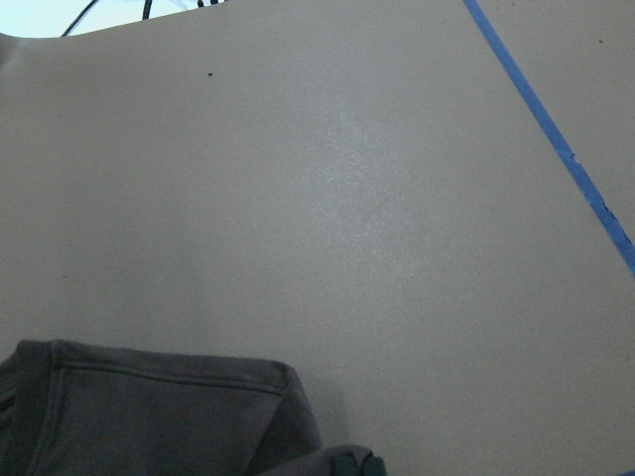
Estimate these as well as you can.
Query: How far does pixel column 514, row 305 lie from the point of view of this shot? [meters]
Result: 0.259 m
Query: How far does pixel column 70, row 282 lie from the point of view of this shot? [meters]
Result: 0.276 m
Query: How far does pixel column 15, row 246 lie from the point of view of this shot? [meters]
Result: 0.289 m
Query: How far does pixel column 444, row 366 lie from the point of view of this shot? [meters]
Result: 0.245 m
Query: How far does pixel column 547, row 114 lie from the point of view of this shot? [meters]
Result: 0.319 m
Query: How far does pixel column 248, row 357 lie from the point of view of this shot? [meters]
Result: 0.252 m
